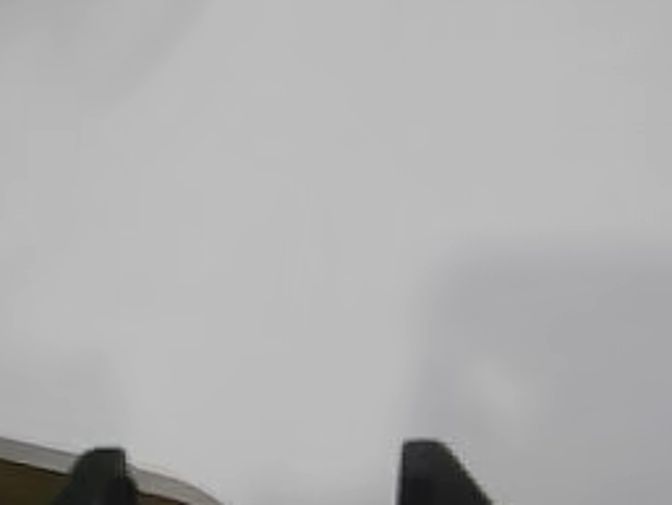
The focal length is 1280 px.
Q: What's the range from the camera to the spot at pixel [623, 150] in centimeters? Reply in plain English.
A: 42.8 cm from the camera.
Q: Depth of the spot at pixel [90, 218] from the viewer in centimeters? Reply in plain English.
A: It's roughly 41.7 cm from the lens.
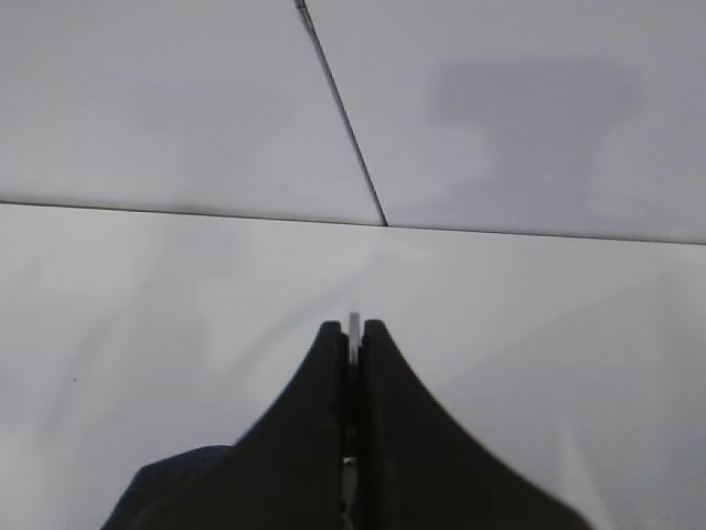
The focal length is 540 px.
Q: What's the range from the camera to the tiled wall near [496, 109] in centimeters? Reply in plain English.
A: 26.2 cm from the camera.
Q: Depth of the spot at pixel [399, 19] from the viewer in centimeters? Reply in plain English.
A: It's roughly 23.1 cm from the lens.
